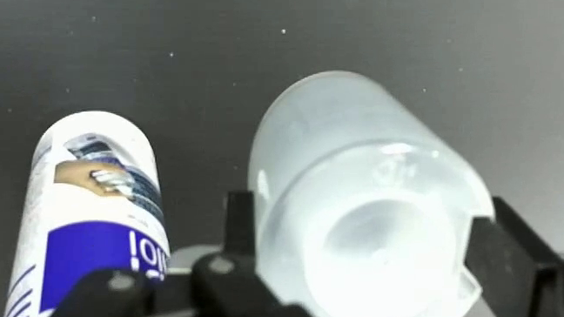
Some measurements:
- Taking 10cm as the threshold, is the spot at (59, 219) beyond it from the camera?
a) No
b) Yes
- b
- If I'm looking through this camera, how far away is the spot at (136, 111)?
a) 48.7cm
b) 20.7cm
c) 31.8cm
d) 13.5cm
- c
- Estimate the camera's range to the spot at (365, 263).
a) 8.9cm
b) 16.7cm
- b
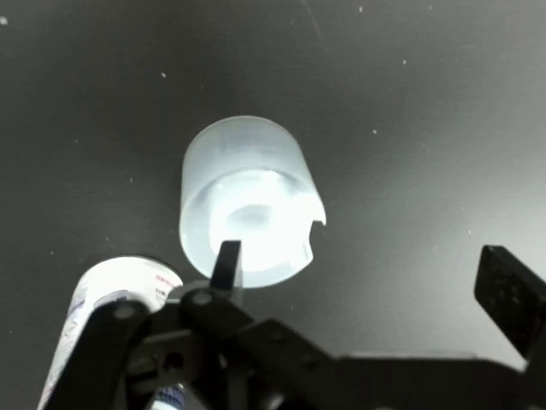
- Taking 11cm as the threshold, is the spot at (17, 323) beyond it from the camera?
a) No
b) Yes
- b
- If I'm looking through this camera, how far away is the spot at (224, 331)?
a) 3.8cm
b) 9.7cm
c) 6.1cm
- b
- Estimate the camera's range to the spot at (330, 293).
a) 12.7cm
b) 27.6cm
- b
